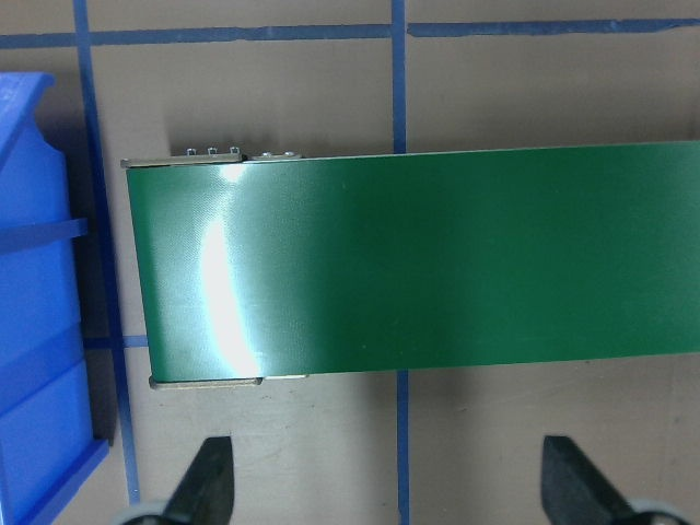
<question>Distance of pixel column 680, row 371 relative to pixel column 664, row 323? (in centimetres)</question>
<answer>11.7 cm</answer>
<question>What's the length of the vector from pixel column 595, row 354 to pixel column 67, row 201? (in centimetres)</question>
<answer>41.3 cm</answer>
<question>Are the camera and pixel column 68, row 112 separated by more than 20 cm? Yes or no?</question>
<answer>yes</answer>
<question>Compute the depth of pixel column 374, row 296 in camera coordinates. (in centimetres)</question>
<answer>35.3 cm</answer>
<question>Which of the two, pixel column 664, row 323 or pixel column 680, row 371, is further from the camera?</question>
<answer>pixel column 680, row 371</answer>
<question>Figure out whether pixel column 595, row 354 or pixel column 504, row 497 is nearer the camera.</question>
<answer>pixel column 595, row 354</answer>
